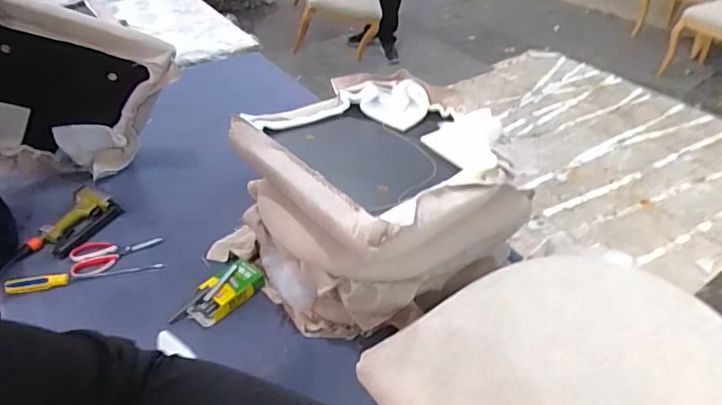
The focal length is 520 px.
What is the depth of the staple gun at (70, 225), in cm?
121.4
